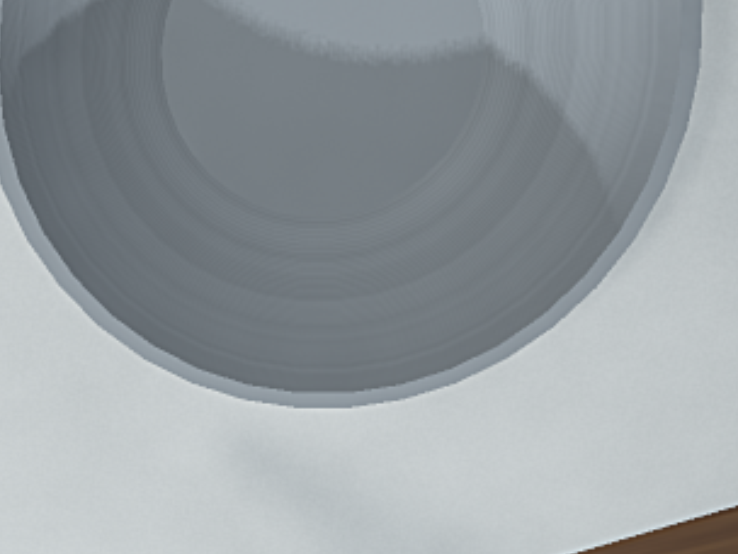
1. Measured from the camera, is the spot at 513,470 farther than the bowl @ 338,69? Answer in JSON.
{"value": true}
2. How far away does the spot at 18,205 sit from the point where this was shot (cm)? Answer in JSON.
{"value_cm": 15.2}
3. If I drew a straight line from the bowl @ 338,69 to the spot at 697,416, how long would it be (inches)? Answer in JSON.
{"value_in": 4.2}
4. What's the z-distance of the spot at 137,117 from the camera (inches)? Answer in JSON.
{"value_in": 6.8}
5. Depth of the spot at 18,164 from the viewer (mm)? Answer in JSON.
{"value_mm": 151}
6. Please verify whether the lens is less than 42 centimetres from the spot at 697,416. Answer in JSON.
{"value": true}
